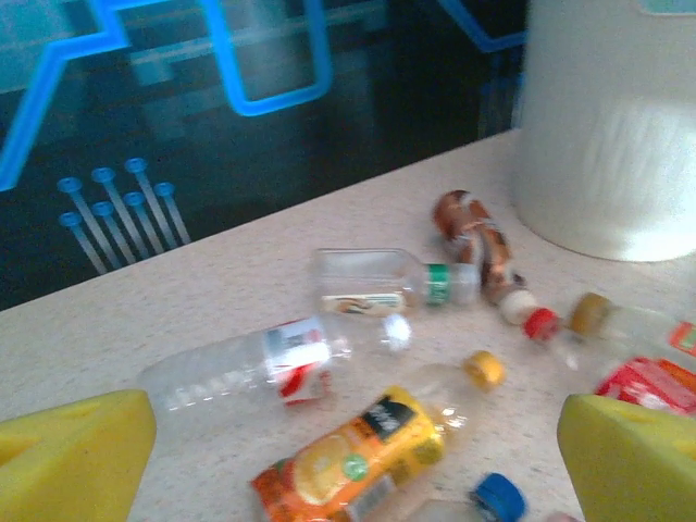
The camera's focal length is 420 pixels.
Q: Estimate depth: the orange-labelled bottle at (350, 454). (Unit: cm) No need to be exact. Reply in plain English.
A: Along the camera's viewing axis, the orange-labelled bottle at (350, 454) is 27 centimetres out.
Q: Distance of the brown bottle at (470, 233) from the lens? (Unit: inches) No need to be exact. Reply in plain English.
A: The estimated depth of the brown bottle at (470, 233) from the camera is 17 inches.
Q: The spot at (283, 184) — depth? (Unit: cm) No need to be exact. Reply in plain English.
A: The depth of the spot at (283, 184) is 59 centimetres.
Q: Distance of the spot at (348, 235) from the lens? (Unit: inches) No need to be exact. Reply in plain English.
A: In this image, the depth of the spot at (348, 235) is roughly 22 inches.
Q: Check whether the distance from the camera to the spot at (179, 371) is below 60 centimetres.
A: yes
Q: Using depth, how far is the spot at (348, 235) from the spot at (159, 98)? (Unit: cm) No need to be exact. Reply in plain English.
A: The actual distance between the spot at (348, 235) and the spot at (159, 98) is close to 27 centimetres.
